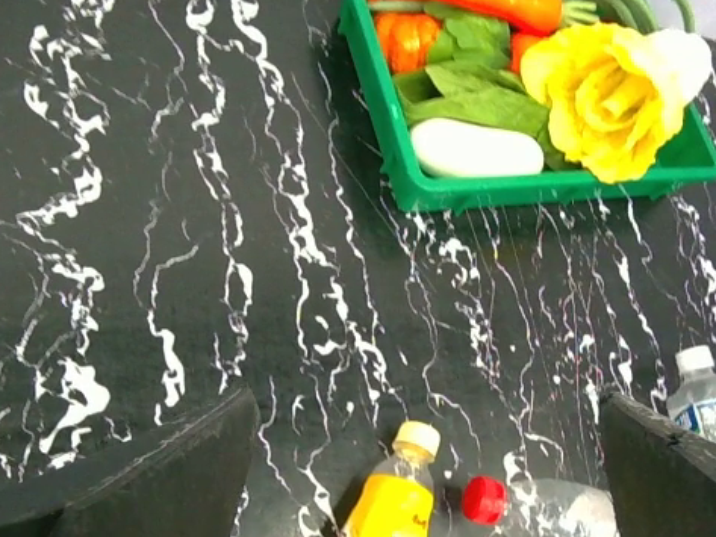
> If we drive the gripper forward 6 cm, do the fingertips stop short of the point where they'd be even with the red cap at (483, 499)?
Yes.
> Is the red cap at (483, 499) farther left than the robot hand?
No.
